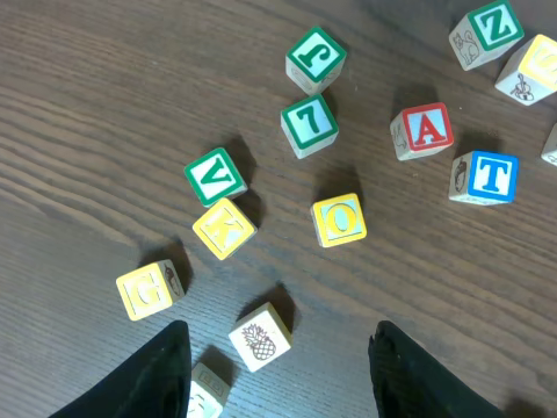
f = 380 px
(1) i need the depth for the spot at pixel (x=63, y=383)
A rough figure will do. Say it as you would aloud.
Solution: twenty-seven centimetres
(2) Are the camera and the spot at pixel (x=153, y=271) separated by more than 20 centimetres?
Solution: yes
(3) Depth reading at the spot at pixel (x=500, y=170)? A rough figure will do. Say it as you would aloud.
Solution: twenty-four centimetres
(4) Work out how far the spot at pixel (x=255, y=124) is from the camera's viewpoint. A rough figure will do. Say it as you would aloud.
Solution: twenty-eight centimetres
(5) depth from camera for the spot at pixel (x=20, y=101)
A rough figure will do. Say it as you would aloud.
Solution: twenty-nine centimetres
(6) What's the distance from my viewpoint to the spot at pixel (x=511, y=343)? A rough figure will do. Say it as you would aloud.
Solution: twenty-six centimetres
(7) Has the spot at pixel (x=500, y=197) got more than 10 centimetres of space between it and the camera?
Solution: yes
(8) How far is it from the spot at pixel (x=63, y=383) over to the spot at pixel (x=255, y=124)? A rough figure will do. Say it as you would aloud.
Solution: twenty-four centimetres
